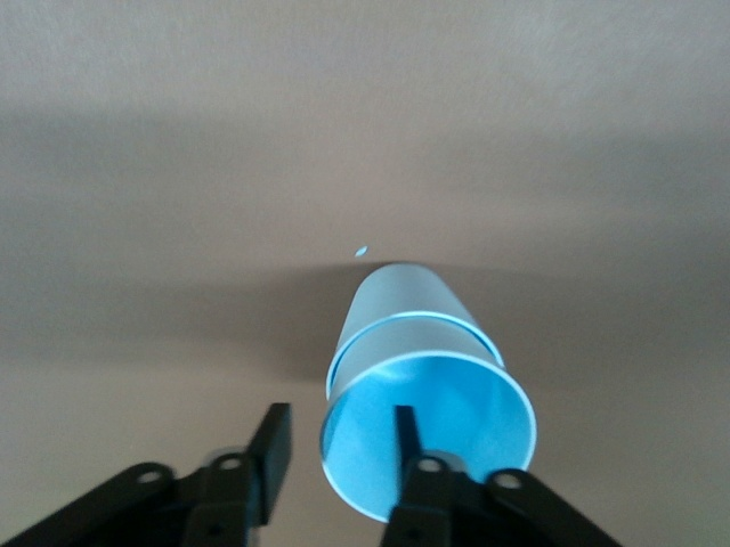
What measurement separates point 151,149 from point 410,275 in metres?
0.149

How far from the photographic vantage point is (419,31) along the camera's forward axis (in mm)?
207

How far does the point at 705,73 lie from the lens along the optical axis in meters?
0.215

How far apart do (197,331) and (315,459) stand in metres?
0.125

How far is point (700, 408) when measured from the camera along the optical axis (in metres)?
0.298

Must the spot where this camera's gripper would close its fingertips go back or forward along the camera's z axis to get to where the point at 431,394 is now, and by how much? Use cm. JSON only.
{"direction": "forward", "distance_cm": 6.4}

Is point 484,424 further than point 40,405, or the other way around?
point 40,405

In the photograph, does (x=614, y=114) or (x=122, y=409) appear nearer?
(x=614, y=114)

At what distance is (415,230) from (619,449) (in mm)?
222

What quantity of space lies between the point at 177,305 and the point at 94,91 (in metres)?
0.120

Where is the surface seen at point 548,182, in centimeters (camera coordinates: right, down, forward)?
(9.6, -5.1, 23.6)

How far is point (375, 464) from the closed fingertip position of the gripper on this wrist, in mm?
25

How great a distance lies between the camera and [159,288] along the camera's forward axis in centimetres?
25.9

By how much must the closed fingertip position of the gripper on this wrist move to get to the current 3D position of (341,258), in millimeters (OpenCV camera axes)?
(-5, -74, 87)

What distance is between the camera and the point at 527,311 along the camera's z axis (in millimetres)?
267

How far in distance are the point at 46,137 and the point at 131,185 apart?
46 millimetres

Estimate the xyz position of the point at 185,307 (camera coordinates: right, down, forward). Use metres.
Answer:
(-0.110, 0.017, 0.264)

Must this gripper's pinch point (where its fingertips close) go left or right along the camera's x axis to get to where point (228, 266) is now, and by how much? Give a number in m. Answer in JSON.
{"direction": "left", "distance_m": 0.070}

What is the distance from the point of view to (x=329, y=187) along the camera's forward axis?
236 millimetres

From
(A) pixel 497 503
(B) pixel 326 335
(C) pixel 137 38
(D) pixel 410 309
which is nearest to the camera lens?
(A) pixel 497 503

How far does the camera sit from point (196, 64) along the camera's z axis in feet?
0.694

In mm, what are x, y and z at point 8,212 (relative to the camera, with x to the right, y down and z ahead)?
(-197, -36, 240)

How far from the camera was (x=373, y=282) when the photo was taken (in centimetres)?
23.7

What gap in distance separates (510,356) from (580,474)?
12.2cm

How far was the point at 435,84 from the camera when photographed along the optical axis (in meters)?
0.216

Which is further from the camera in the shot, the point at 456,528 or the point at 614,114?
the point at 614,114

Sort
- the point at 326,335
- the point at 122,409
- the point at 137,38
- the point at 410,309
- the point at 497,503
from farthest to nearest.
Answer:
1. the point at 122,409
2. the point at 326,335
3. the point at 137,38
4. the point at 410,309
5. the point at 497,503
